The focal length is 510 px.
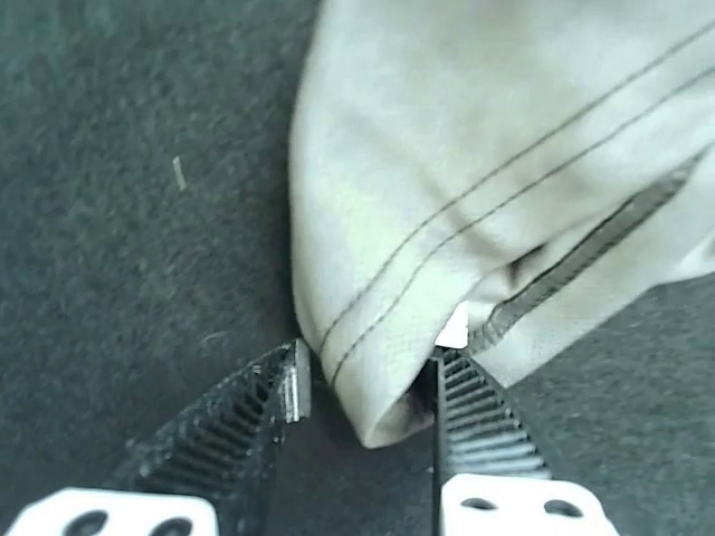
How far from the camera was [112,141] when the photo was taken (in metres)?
0.136

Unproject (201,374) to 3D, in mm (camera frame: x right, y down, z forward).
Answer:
(-41, 33, 147)

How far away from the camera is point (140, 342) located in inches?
5.83

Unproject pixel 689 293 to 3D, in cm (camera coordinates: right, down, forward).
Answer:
(8.4, 0.8, 12.4)

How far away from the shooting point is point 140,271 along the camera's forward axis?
14.3 cm

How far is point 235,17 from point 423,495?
138mm

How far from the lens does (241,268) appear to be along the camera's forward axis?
139 millimetres

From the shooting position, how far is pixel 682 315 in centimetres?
12.5

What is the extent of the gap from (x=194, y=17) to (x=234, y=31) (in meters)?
0.011

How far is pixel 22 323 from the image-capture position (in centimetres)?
15.3

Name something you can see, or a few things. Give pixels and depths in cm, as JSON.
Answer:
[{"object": "pale beige shirt", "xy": [480, 168], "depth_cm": 11.1}]

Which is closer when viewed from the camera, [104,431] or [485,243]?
[485,243]

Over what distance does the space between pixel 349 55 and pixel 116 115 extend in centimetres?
6.5

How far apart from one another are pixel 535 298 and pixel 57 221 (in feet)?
0.427

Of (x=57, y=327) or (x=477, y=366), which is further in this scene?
(x=57, y=327)

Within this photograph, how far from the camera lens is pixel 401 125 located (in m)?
0.114

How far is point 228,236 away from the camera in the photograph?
137 mm
